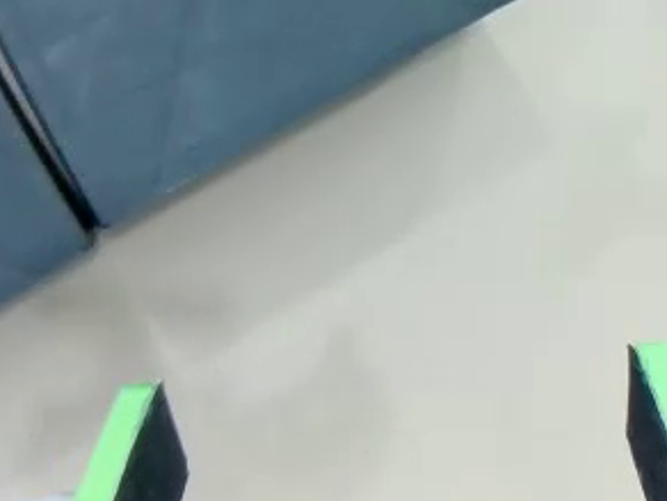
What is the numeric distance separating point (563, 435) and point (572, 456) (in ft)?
0.040

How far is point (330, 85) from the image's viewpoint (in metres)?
0.338

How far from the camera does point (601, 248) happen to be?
1.358 ft

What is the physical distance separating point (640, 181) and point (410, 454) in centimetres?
18.7

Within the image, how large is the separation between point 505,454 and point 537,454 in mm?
17

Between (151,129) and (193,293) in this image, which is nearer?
(151,129)

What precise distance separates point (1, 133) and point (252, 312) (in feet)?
0.467

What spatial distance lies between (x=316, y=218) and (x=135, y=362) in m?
0.109

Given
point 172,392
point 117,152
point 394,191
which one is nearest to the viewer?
point 117,152

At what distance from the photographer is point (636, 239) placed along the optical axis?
0.418m

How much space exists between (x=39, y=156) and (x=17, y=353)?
100 mm

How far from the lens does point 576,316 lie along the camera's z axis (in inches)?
16.06

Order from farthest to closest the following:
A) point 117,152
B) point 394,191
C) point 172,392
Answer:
point 394,191 → point 172,392 → point 117,152

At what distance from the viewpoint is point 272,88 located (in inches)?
13.09

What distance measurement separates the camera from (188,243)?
38.4cm

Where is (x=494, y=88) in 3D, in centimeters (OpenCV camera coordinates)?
(8.3, -8.3, 41.4)

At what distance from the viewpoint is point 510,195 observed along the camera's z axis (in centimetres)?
41.0

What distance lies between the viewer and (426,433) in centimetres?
39.0

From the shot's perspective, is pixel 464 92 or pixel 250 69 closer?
pixel 250 69

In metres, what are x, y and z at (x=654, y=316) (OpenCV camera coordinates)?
(0.168, 0.038, 0.414)

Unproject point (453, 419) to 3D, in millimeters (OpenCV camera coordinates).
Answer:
(57, 82, 393)

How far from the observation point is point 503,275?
0.405 metres
